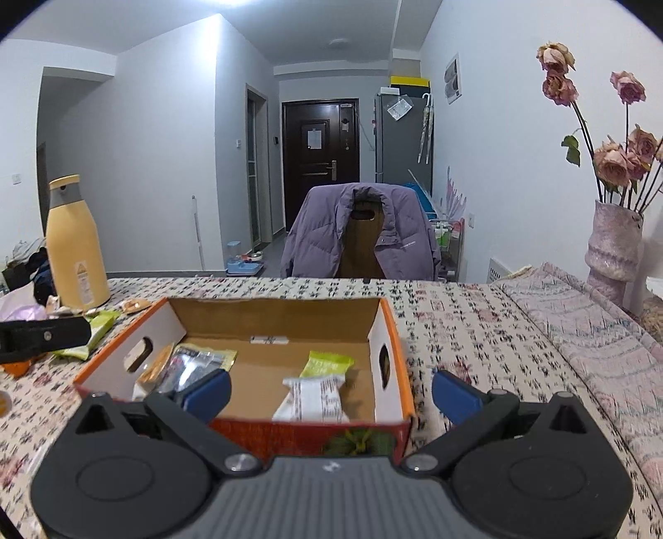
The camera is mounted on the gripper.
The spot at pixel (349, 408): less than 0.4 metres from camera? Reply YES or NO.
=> YES
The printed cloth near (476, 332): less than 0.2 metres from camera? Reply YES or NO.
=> NO
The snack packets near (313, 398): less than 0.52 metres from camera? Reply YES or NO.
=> YES
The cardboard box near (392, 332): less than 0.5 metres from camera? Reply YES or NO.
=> YES
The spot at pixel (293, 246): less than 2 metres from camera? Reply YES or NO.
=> YES
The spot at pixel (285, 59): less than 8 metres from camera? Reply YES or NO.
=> YES
